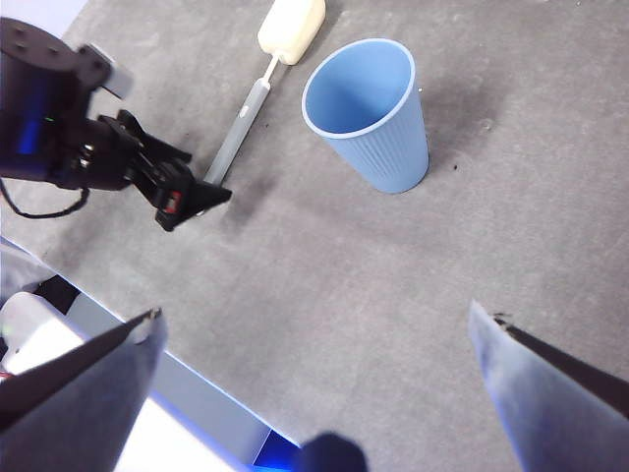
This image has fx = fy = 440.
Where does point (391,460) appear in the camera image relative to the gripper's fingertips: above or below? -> Point (391,460) appears below the gripper's fingertips in the camera image.
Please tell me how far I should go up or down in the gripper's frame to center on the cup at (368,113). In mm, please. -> Roughly 32 mm up.
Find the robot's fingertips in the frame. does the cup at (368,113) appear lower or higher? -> The cup at (368,113) is higher in the frame.
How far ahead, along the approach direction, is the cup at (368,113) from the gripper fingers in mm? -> Close to 271 mm.
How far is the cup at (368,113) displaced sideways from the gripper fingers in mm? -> Best guess: 39 mm right.
